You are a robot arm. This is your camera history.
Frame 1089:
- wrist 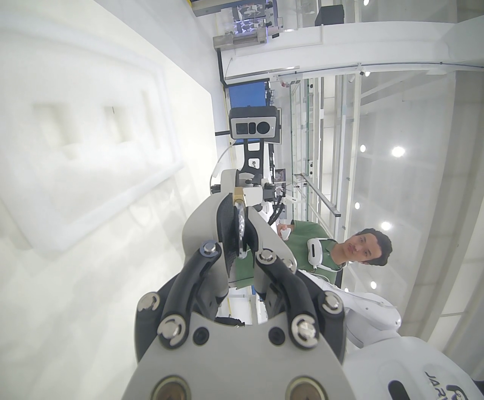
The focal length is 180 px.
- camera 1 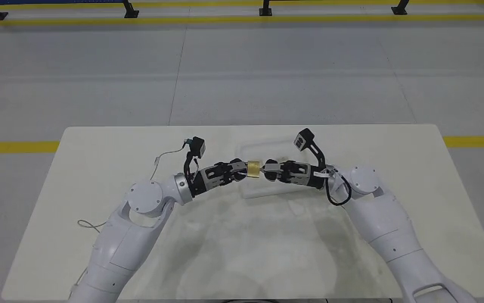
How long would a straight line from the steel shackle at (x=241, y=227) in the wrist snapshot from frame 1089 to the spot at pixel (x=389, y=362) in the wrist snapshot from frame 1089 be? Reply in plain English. It comes to 39.2 cm.
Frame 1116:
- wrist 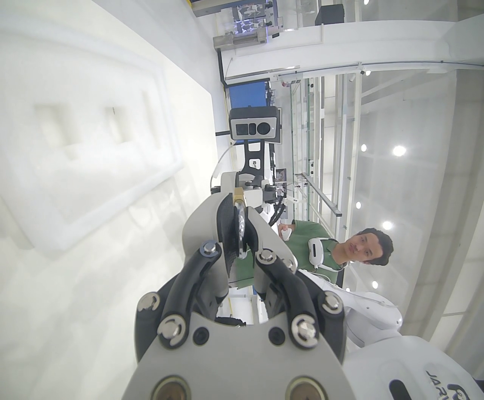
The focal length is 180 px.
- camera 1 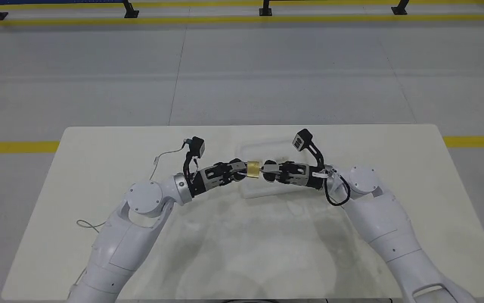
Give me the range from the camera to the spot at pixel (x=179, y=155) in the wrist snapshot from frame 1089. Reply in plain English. About 47.8 cm.
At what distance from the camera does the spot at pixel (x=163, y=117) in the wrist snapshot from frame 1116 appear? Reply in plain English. I'd say 40.4 cm.
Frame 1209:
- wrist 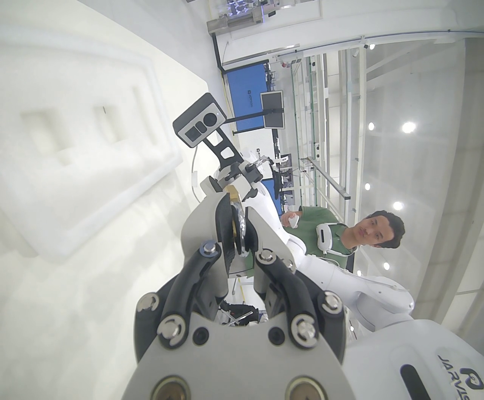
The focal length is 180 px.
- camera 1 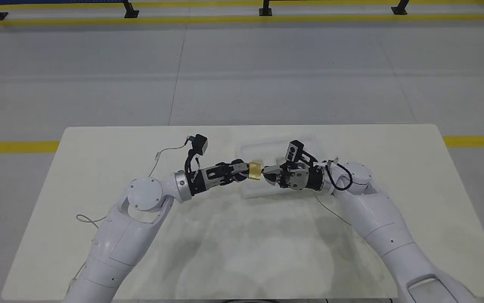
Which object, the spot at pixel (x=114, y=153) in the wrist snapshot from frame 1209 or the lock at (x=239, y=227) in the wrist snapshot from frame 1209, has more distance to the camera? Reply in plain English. The spot at pixel (x=114, y=153) in the wrist snapshot from frame 1209 is further away.
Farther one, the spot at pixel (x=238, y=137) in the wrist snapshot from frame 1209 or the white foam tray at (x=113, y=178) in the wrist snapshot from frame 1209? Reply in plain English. It would be the spot at pixel (x=238, y=137) in the wrist snapshot from frame 1209.
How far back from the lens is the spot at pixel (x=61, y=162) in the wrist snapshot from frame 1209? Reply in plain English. The camera is 19.3 cm from the spot at pixel (x=61, y=162) in the wrist snapshot from frame 1209.
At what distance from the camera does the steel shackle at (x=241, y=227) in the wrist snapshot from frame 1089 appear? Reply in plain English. Its depth is about 11.5 cm.
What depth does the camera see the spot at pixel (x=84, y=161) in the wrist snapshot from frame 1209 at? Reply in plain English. Estimated at 22.1 cm.
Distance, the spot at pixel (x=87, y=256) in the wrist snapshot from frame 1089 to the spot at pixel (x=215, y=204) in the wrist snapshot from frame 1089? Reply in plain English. That's roughly 23.2 cm.
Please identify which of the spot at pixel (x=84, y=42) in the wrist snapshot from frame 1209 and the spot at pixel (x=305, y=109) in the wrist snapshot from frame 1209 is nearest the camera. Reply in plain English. That would be the spot at pixel (x=84, y=42) in the wrist snapshot from frame 1209.
